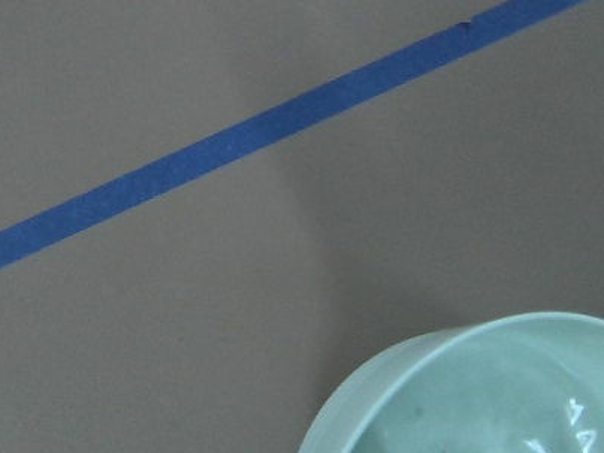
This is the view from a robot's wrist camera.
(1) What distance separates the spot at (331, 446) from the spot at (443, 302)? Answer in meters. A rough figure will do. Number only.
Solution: 0.06
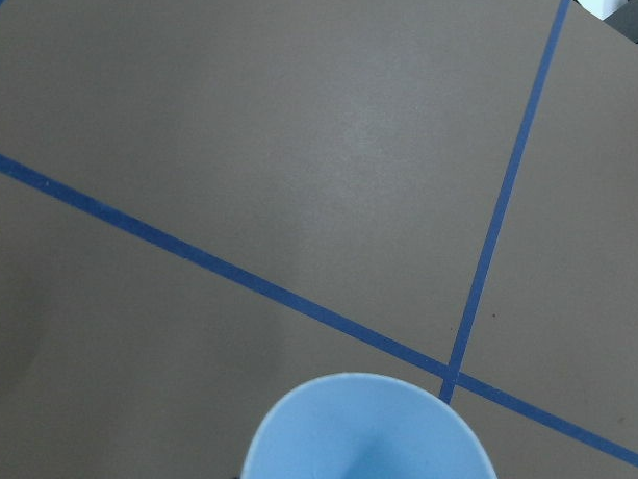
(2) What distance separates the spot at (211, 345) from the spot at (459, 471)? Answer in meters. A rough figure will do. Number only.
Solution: 0.19
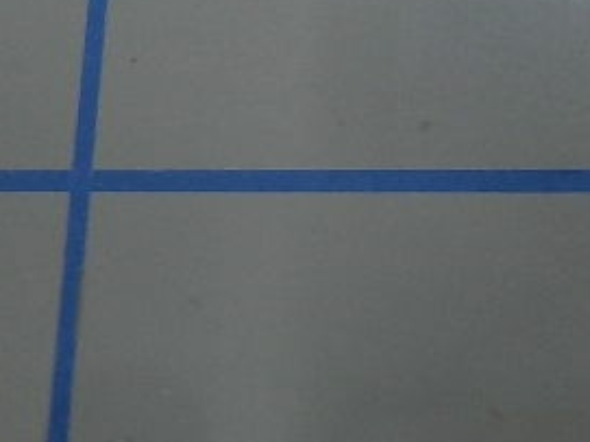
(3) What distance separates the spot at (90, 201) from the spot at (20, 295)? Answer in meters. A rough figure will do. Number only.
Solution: 0.05
